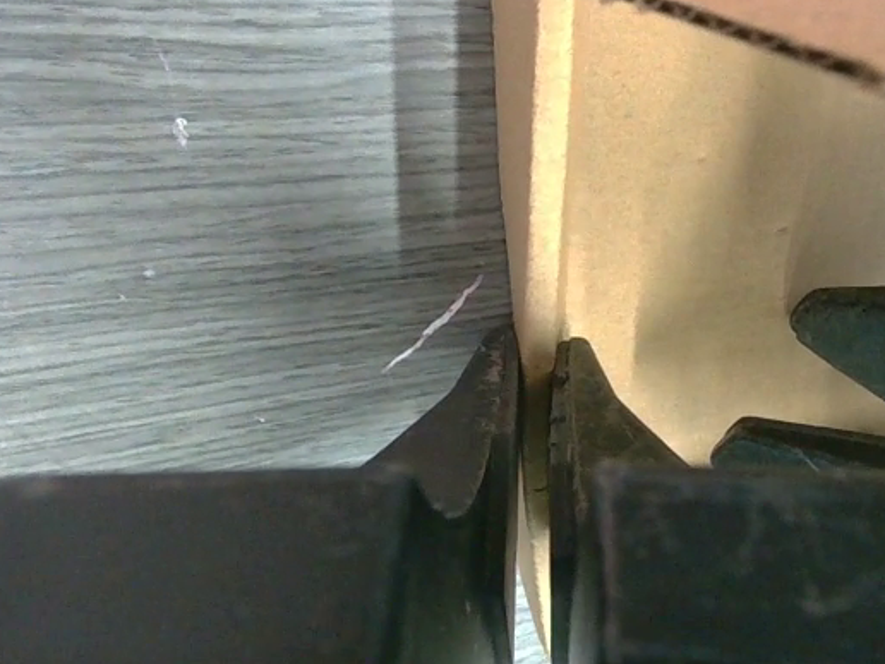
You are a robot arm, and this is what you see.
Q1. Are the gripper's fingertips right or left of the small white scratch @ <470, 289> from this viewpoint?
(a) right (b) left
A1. a

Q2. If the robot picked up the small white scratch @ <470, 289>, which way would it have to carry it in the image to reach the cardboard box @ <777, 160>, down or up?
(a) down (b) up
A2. b

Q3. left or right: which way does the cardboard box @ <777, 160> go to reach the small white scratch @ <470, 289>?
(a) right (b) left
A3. b

